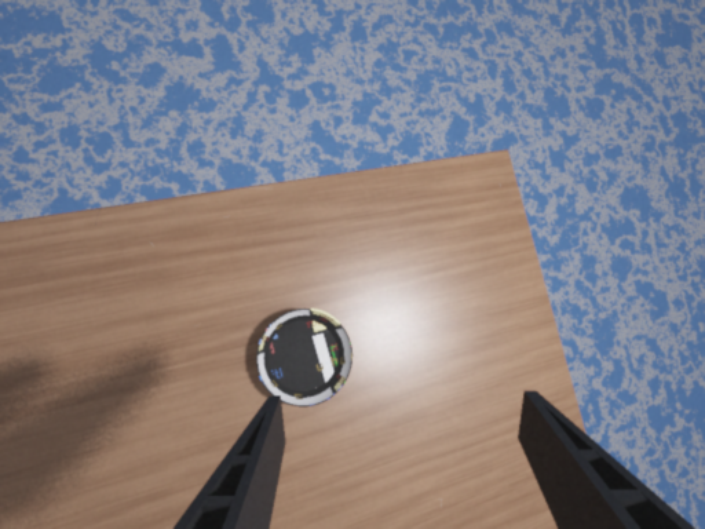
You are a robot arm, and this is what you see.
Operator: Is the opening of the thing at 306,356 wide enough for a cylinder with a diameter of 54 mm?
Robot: yep
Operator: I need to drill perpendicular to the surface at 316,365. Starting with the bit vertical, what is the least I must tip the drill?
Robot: 0°
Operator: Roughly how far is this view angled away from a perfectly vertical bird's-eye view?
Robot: 16°
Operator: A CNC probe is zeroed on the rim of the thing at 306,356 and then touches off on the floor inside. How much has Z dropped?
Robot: 16 mm
